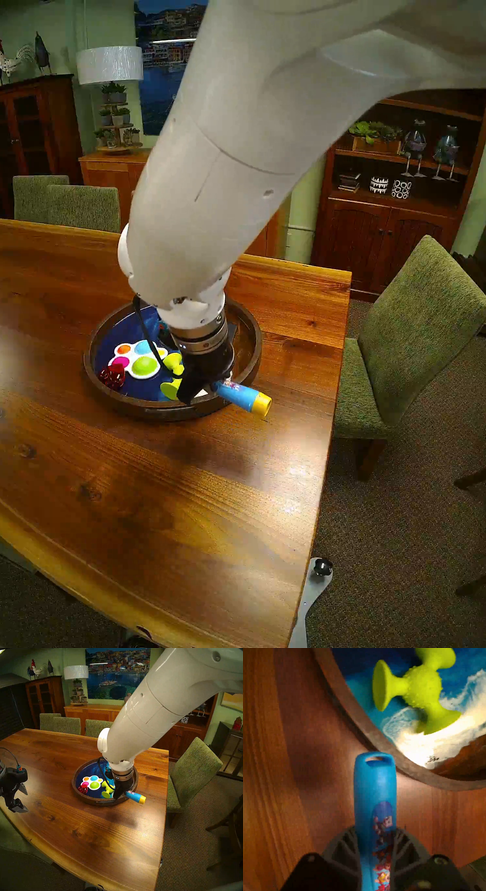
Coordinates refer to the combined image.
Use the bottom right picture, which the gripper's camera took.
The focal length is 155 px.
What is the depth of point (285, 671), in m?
0.162
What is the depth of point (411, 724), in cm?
20.2
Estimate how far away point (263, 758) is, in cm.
17.7
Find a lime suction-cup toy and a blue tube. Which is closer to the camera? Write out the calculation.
Lime suction-cup toy: at (417, 686), depth ≈ 15.4 cm
Blue tube: at (374, 795), depth ≈ 9.9 cm
Depths: 9.9 < 15.4
Answer: blue tube
